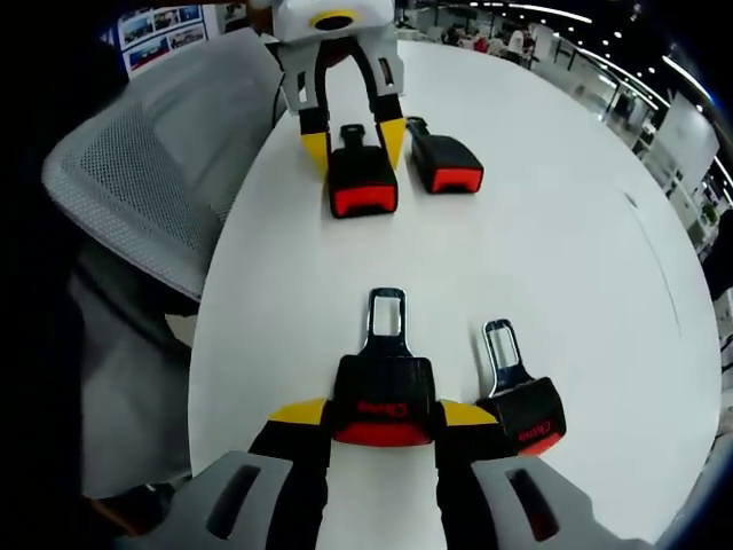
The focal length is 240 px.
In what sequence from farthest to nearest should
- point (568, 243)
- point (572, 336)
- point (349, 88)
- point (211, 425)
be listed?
point (349, 88), point (568, 243), point (572, 336), point (211, 425)

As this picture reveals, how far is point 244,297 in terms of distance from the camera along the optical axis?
0.513 ft

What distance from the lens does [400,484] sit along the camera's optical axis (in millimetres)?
104

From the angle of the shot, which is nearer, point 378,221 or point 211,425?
point 211,425

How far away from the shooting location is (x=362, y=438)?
0.323 feet

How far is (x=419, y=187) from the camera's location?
0.671ft

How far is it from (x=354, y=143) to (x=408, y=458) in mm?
266

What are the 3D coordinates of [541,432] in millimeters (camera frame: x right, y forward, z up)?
(90, 89, -80)

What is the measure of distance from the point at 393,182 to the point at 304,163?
116mm

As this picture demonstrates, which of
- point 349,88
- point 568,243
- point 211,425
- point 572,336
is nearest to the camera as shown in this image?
point 211,425

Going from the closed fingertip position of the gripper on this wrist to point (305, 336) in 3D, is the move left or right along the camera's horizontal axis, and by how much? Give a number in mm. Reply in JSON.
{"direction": "left", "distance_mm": 47}

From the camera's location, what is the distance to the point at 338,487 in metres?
0.103

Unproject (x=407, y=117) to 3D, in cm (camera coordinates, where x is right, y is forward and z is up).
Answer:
(4.4, 27.0, 22.4)

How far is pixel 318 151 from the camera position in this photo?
18.2cm

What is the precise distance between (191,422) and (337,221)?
0.624ft

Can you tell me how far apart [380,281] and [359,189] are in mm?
67

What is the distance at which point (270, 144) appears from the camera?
246 millimetres

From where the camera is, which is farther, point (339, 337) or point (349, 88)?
point (349, 88)

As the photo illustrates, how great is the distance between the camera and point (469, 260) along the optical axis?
0.169 m

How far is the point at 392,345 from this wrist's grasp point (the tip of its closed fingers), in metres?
0.029

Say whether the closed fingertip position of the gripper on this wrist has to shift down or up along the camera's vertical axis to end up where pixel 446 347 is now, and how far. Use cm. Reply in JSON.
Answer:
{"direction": "up", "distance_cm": 2.2}

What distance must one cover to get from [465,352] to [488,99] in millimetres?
502

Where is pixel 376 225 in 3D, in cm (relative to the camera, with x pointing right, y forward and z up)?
(0.2, 18.3, 4.5)

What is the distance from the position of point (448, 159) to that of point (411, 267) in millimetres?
101

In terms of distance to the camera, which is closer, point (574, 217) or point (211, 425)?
point (211, 425)

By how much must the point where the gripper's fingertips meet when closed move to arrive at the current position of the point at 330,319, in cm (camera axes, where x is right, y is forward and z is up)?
(-3.2, 2.5, 4.0)

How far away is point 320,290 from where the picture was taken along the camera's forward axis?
6.26 inches
